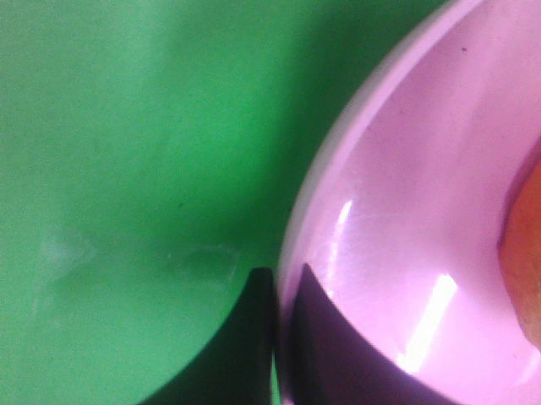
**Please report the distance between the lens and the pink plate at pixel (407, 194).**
12.6cm.

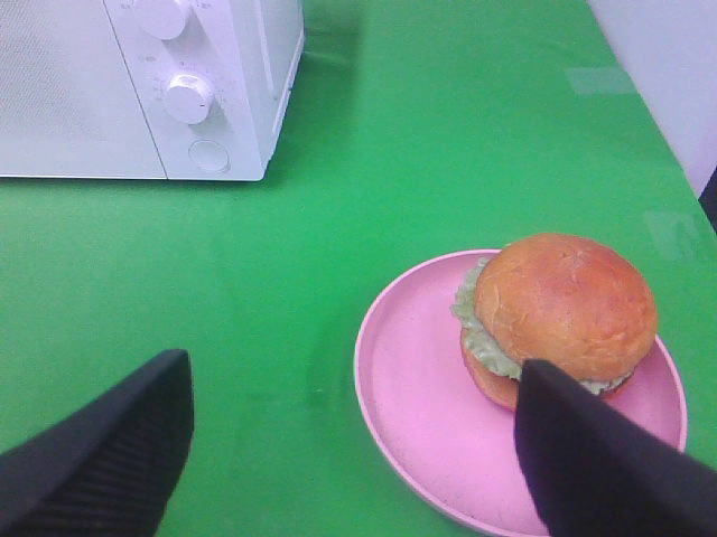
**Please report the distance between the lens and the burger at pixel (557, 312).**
32.7cm.

